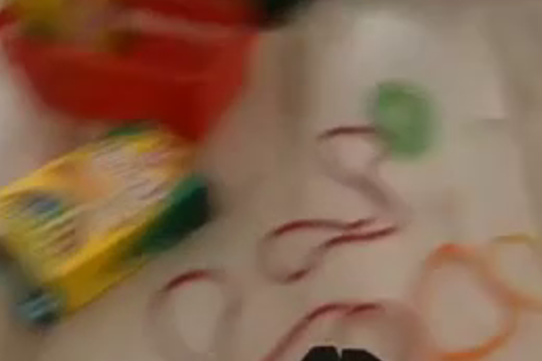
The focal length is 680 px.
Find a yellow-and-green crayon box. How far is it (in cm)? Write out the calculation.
Pixel: (105, 207)
Endpoints: (14, 262), (192, 165)
Span in pixels = √((192 − 14)² + (262 − 165)²) = 203 px
Real span ≈ 10.0 cm
Distance from the camera = focal length × real span ÷ span in pixels = 680 × 10.0 ÷ 203 = 33.5 cm
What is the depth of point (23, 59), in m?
0.391
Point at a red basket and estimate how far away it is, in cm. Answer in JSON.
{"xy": [171, 80], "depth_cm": 36.0}
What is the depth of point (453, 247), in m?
0.351
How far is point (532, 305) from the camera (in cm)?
32.7
